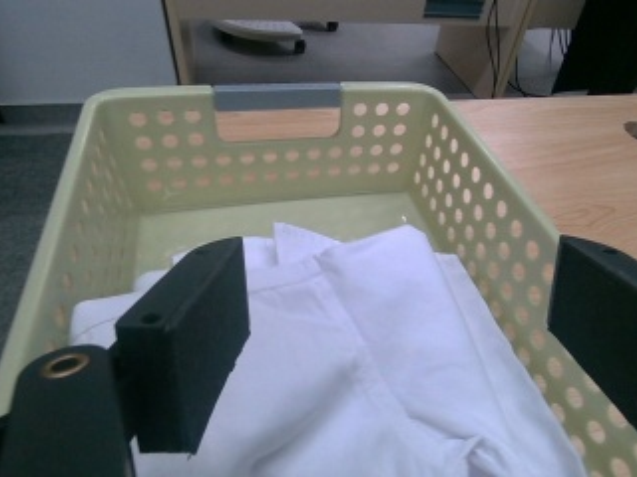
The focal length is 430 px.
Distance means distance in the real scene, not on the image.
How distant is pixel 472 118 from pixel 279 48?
173.7 centimetres

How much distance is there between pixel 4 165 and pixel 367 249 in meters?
1.413

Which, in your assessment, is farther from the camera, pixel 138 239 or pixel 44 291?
pixel 138 239

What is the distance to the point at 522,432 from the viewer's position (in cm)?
18.2

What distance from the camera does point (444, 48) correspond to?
6.570 ft

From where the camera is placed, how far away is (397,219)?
0.309 m

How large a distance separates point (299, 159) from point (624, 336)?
0.244 meters

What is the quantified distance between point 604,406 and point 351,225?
0.183 metres

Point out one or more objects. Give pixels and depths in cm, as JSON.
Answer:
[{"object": "folded white cloth", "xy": [371, 348], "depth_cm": 19.5}, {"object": "pale perforated basket", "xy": [450, 167], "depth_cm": 26.5}]

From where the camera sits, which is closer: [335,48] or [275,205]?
[275,205]

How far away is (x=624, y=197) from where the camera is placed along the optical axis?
1.141 ft

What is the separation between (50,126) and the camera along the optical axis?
1437mm

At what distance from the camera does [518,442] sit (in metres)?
0.178

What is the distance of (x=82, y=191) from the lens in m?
0.202

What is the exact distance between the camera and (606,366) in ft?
0.263

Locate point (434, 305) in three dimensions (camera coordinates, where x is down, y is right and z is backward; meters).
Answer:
(0.033, 0.058, -0.211)

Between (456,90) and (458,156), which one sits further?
(456,90)

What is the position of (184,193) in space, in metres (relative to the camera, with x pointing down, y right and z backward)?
(-0.030, -0.089, -0.297)
